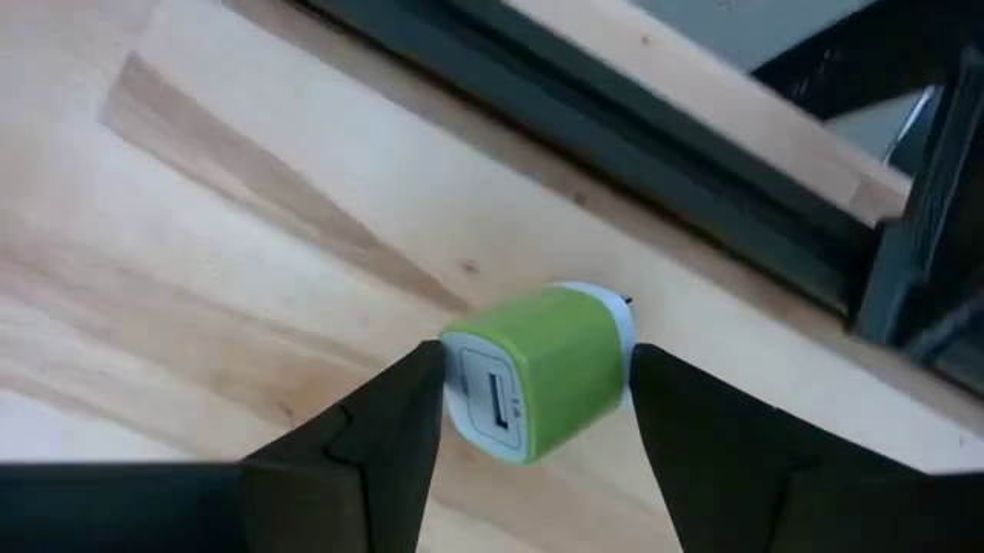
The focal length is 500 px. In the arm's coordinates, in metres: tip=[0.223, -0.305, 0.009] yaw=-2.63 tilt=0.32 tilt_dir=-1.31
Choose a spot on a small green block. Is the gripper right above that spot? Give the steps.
Small green block: pixel (538, 390)
Going straight down, the gripper lands at: (542, 363)
Error right in the picture ≈ -0.003 m
Error up in the picture ≈ -0.002 m
Picture right, in the arm's axes = (cos(yaw), sin(yaw)) = (cos(-2.63), sin(-2.63)) = (-0.872, -0.490)
Picture up, in the arm's axes = (-sin(yaw), cos(yaw)) = (0.490, -0.872)
Move = error right × picture right + error up × picture up = -0.003 × (-0.872, -0.490) + (-0.002) × (0.490, -0.872) = (0.002, 0.003) m
Target = tip + move = (0.223, -0.305) + (0.002, 0.003) = (0.225, -0.302) m
Distance to move = √(0.002² + 0.003²) = 0.004 m
Lined up (within 0.02 m)? 0.004 < 0.02, so yes
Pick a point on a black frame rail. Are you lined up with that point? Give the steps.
Black frame rail: pixel (646, 146)
Going straight down, the gripper lands at: (542, 363)
Error right in the picture ≈ 0.024 m
Error up in the picture ≈ 0.049 m
Picture right, in the arm's axes = (cos(yaw), sin(yaw)) = (cos(-2.63), sin(-2.63)) = (-0.872, -0.490)
Picture up, in the arm's axes = (-sin(yaw), cos(yaw)) = (0.490, -0.872)
Move = error right × picture right + error up × picture up = 0.024 × (-0.872, -0.490) + 0.049 × (0.490, -0.872) = (0.003, -0.054) m
Target = tip + move = (0.223, -0.305) + (0.003, -0.054) = (0.226, -0.359) m
Distance to move = √(0.003² + (-0.054)²) = 0.054 m
Lined up (within 0.02 m)? 0.054 ≥ 0.02, so no
